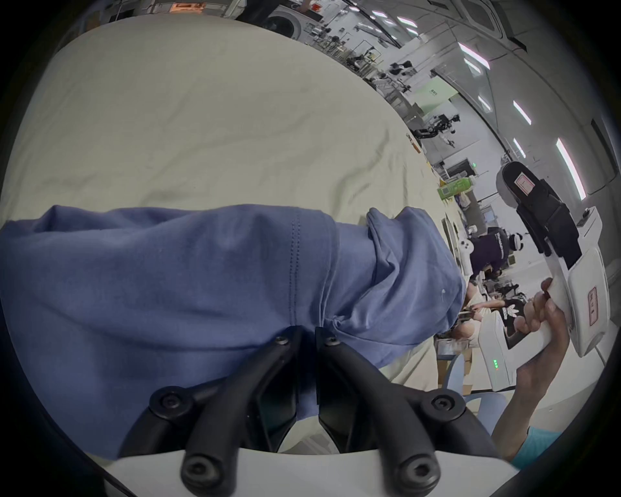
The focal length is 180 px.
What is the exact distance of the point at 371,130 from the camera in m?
0.34

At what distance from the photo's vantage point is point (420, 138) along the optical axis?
3095 millimetres

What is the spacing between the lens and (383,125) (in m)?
0.45

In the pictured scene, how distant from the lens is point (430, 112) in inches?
123.95

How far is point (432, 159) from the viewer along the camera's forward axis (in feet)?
11.88

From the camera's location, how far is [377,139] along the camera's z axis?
346 mm

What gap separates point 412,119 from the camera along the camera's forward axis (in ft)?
12.01

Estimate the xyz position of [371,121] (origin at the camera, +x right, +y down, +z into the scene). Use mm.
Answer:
(156, -333, 385)

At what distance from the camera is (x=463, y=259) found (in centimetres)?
43.1

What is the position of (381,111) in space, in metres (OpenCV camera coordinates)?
(0.280, -0.548, 0.560)

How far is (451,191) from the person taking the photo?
21.25 inches
